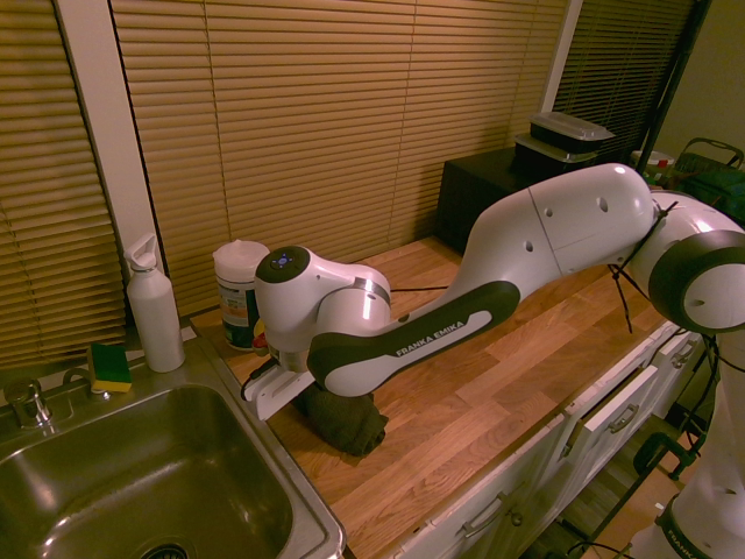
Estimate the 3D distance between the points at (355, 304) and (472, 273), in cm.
15.1
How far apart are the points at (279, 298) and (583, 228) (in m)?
0.353
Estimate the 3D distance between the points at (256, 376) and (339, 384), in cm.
16.7
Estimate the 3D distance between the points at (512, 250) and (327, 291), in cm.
23.5
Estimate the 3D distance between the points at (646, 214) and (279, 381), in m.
0.508
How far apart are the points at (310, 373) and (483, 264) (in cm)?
35.3
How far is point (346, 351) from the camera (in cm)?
52.5
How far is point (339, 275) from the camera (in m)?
0.594
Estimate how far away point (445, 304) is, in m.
0.505
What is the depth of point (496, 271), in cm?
49.6
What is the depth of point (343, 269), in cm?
60.5
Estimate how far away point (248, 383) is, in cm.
65.4
